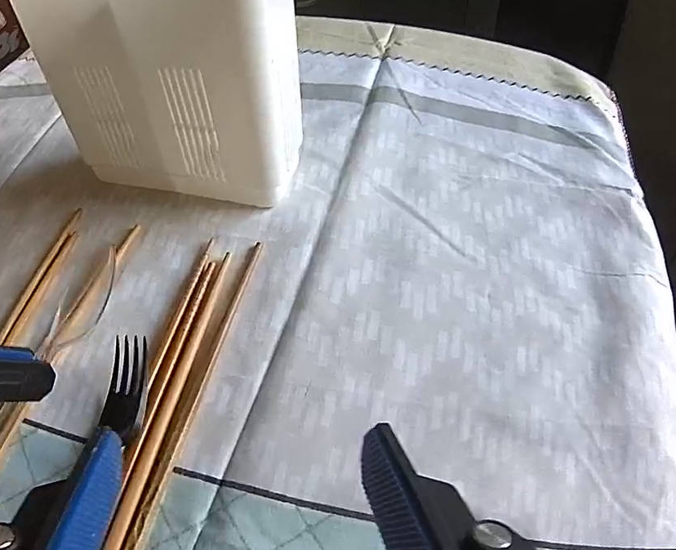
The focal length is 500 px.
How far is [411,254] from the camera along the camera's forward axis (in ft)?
0.90

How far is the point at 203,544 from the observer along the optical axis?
0.592ft

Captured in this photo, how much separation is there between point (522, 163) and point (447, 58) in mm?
140

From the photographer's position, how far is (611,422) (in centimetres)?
21.8

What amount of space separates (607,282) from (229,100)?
0.23 metres

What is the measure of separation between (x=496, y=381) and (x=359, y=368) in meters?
0.07

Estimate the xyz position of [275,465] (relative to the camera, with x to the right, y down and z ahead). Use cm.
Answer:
(-2.5, 8.1, 20.3)

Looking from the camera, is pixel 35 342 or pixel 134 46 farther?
pixel 35 342

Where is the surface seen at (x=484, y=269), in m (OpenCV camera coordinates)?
(0.081, -0.004, 0.270)

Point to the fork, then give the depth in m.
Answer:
(122, 382), 0.219 m

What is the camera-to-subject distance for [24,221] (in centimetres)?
28.8

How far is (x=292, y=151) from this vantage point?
0.29 metres

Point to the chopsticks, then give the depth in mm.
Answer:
[190,340], 233 mm

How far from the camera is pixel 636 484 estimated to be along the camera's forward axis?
0.20 m

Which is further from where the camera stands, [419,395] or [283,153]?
[283,153]

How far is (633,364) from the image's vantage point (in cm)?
23.7

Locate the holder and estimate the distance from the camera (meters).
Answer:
(175, 54), 0.209 meters

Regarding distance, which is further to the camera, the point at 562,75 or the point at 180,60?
the point at 562,75

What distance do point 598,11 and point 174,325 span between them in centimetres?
111.3

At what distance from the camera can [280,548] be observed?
18.1cm
